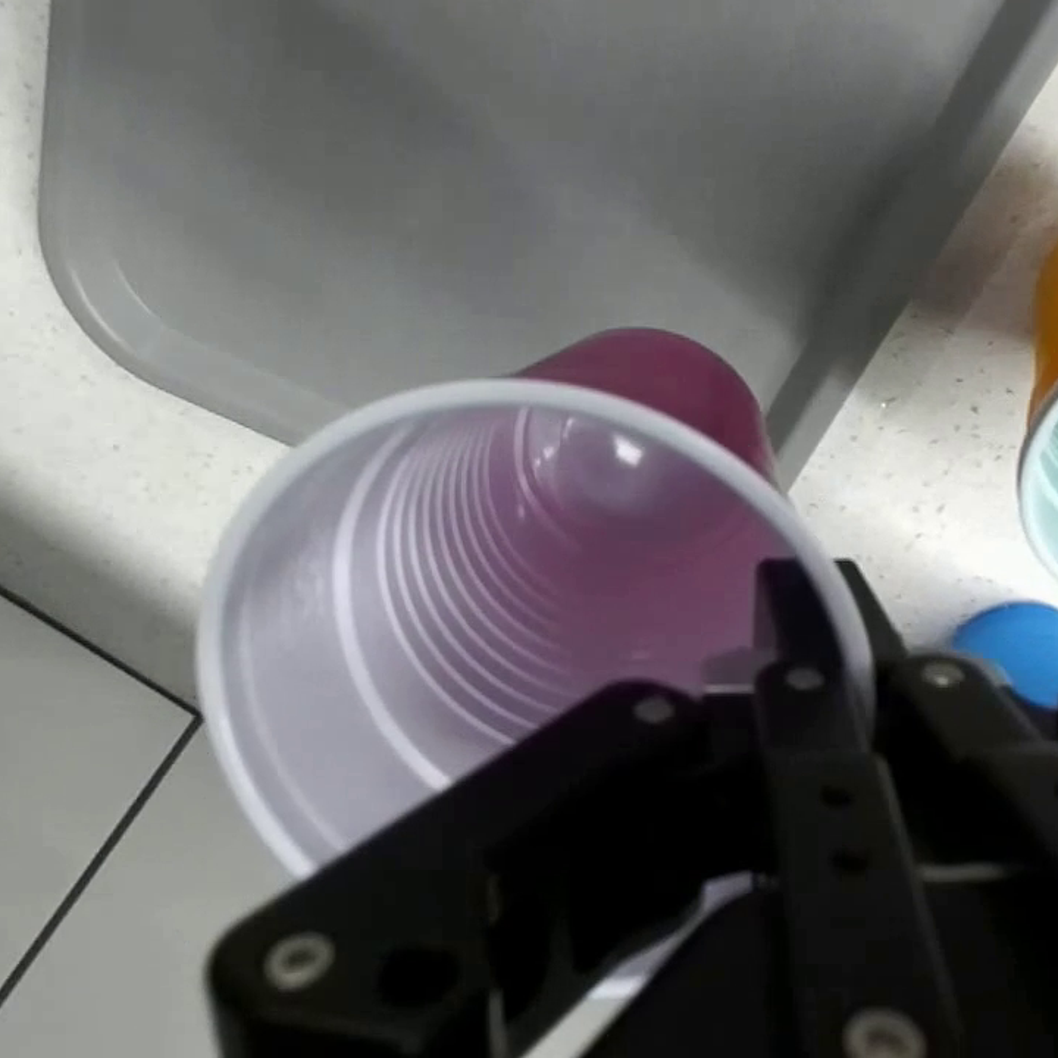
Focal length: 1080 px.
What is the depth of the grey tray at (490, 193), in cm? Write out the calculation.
Real size ≈ 34.7 cm
Edges: (40, 242), (939, 242)
Size in the image = 939 - 40 = 899 px
Distance from the camera = focal length · real size / size in the image = 1080 · 34.7 / 899 = 41.7 cm
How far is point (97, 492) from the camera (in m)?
0.506
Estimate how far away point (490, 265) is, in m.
0.398
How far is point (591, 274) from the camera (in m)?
0.392
